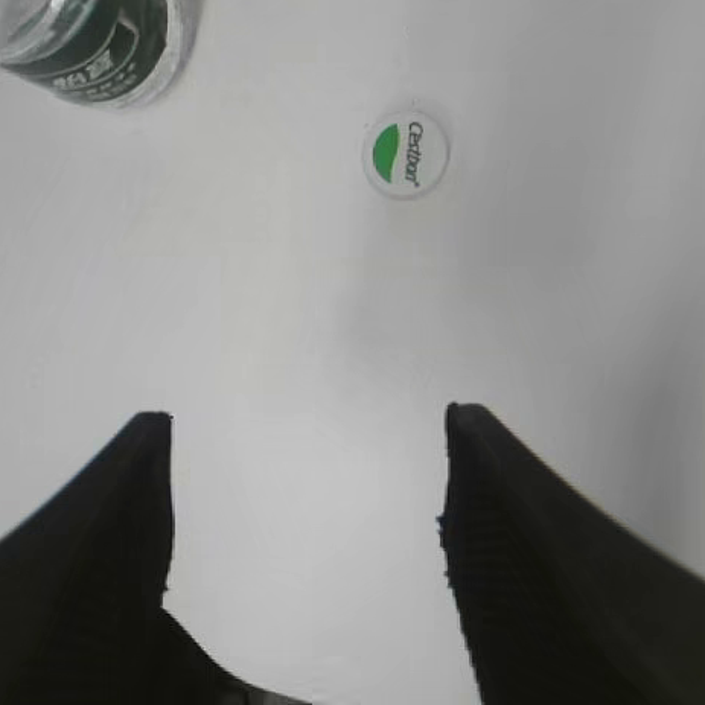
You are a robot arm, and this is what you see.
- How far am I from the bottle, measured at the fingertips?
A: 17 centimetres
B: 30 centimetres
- A
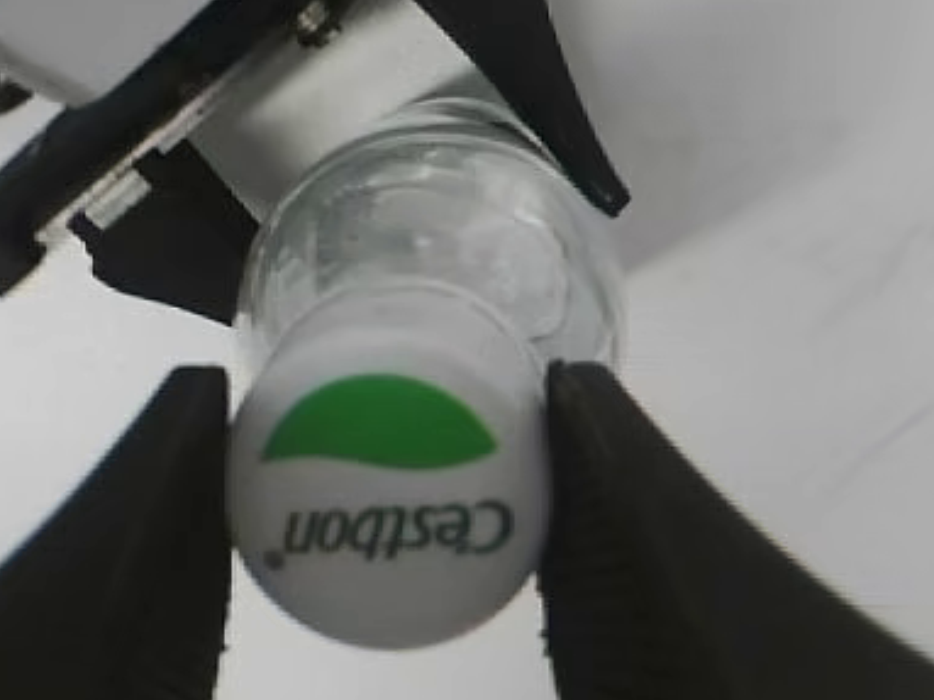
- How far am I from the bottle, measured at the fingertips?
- 4 centimetres.
